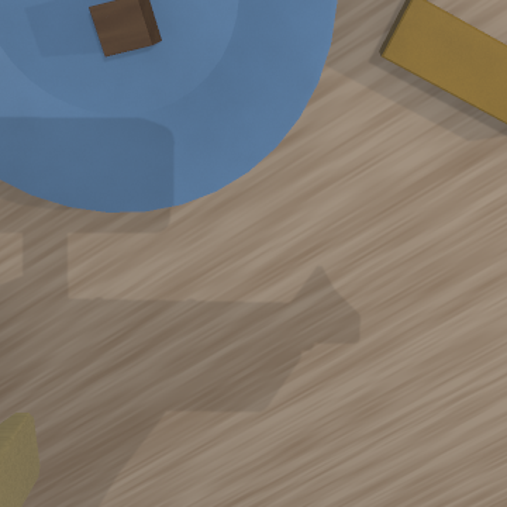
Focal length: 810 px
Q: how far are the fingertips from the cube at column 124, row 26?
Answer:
Approximately 28.8 cm.
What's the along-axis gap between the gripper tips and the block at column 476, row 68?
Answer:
About 26.9 cm along the axis.
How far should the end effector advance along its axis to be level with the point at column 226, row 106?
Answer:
28.4 cm forward.
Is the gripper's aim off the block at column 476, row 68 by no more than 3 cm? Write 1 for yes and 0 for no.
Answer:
0
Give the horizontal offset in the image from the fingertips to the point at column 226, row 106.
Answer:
5.8 cm left, more or less.
